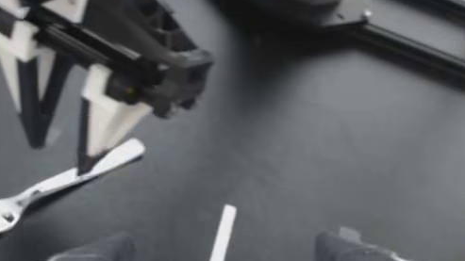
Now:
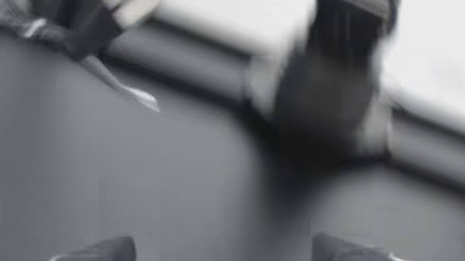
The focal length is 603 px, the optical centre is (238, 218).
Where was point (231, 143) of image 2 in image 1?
[199, 15]
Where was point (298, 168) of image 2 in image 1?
[270, 42]
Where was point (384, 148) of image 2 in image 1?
[361, 12]
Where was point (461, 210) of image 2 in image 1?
[438, 83]
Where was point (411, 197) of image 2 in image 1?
[387, 70]
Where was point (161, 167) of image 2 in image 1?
hidden
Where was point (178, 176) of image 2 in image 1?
hidden
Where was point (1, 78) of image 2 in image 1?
out of view
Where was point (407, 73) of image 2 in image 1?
out of view
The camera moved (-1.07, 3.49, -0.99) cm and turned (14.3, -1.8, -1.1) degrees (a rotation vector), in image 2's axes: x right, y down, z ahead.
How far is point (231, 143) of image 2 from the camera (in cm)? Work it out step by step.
In image 1: (199, 15)
Lens distortion: small
Corrected for the turn = (199, 15) rotated by (-14.3, 1.8, 1.1) degrees = (222, 172)
Disparity in y = 172 - 143 = 29 px
Pixels from centre = 172 - 218 = -46 px
Depth = (focal length · move down - pixels from centre · move ahead) / disparity = (603 · 3.49 - (-46) · (-0.99)) / 29 = (2104.47 - 45.54) / 29 = 2058.93 / 29 = 71.0 cm
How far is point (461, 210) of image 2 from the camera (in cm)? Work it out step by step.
In image 1: (438, 83)
Lens distortion: small
Corrected for the turn = (438, 83) rotated by (-14.3, 1.8, 1.1) degrees = (456, 239)
Disparity in y = 239 - 210 = 29 px
Pixels from centre = 239 - 218 = 21 px
Depth = (focal length · move down - pixels from centre · move ahead) / disparity = (603 · 3.49 - 21 · (-0.99)) / 29 = (2104.47 - (-20.79)) / 29 = 2125.26 / 29 = 73.3 cm
